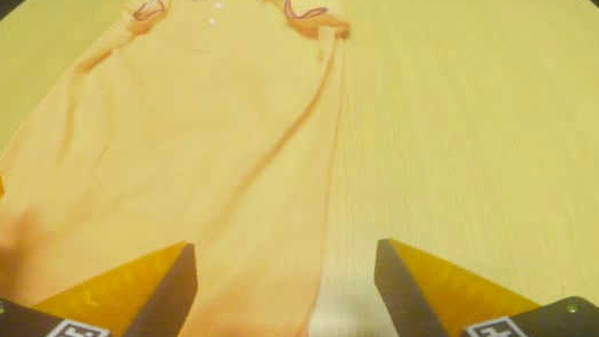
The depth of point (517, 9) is 38.6 cm.
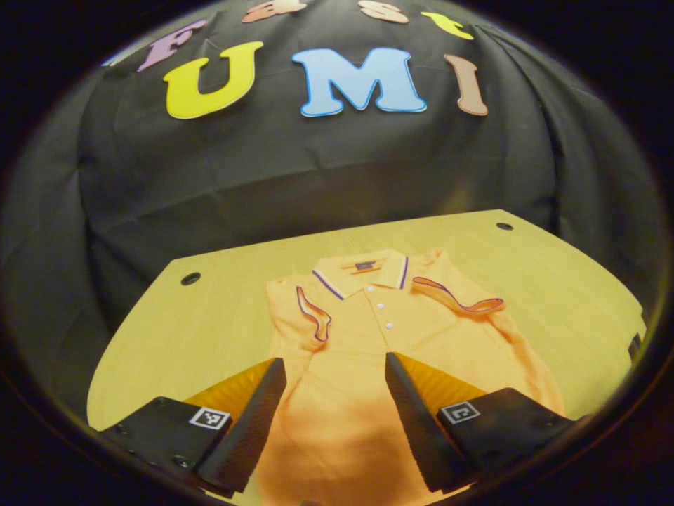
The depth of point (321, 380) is 20.9 cm.
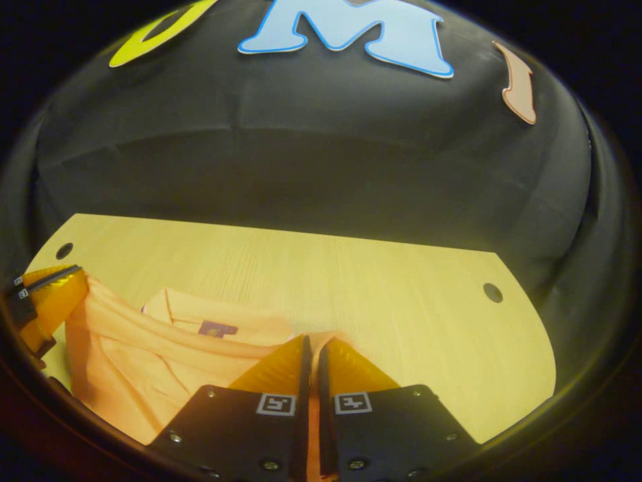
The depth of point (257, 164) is 30.8 cm.
